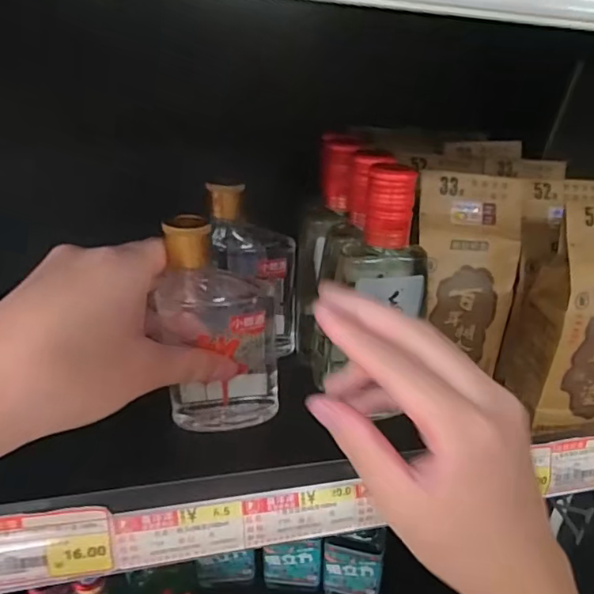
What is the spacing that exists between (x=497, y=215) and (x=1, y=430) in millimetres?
299

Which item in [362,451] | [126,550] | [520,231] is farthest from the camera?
[520,231]

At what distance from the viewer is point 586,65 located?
0.410 m

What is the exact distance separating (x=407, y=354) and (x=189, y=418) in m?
0.179

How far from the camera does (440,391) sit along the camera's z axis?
0.214 m

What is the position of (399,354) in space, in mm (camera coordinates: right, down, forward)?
(45, 27, 229)

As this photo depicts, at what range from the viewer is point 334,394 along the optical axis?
271 mm

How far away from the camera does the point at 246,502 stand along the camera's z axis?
0.915ft

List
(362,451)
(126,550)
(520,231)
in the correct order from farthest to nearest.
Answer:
(520,231), (126,550), (362,451)

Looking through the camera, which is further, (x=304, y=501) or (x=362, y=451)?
(x=304, y=501)

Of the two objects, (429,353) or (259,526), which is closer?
(429,353)

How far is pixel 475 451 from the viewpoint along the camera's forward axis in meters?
0.199

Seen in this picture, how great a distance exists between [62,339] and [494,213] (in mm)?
263

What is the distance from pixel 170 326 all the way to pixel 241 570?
415 millimetres

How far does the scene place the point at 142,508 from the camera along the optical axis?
0.893 ft

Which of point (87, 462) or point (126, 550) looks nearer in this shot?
point (126, 550)

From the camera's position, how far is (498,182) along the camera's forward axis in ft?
1.166

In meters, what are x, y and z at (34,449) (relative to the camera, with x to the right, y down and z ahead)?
(-0.171, 0.106, 0.366)

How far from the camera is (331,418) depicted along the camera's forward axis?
23.4cm

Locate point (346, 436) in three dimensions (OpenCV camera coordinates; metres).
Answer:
(0.022, 0.063, 0.230)

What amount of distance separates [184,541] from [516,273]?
262 millimetres

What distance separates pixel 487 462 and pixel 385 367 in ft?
0.189

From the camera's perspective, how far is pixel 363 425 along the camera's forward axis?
9.04 inches
